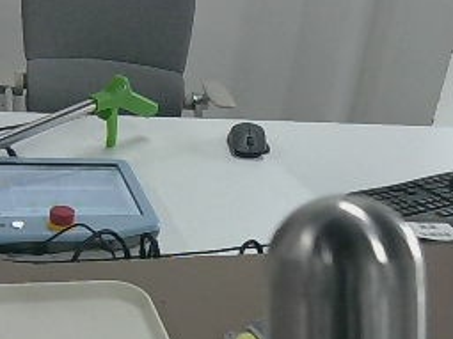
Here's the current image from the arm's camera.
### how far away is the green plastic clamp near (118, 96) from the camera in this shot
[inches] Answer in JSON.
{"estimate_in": 50.8}

